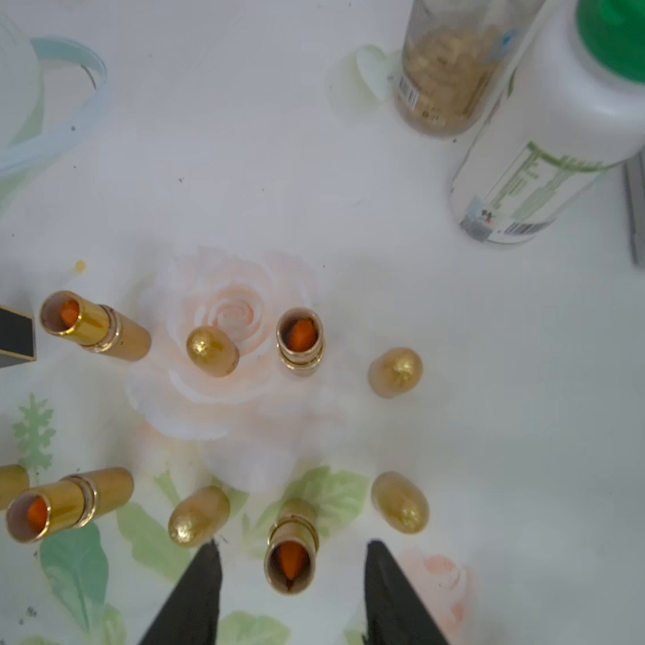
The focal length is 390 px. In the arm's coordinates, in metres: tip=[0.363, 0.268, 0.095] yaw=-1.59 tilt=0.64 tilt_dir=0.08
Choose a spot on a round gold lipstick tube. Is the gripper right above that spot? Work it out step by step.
Round gold lipstick tube: at (290, 564)
Spot straight below the gripper: (307, 488)
Offset right in the image ~ -0.004 m
Offset up in the image ~ -0.013 m
Image right, in the arm's axes = (cos(yaw), sin(yaw)) = (cos(-1.59), sin(-1.59)) = (-0.019, -1.000)
Image up, in the arm's axes = (-sin(yaw), cos(yaw)) = (1.000, -0.019)
Move = offset right * image right + offset up * image up = -0.004 * (-0.019, -1.000) + (-0.013) * (1.000, -0.019) = (-0.013, 0.004) m
Target = tip + move = (0.363, 0.268) + (-0.013, 0.004) = (0.350, 0.272) m
Distance to move = sqrt((-0.013)**2 + 0.004**2) = 0.014 m
Lined up (within 0.02 m)? 0.014 < 0.02, so yes
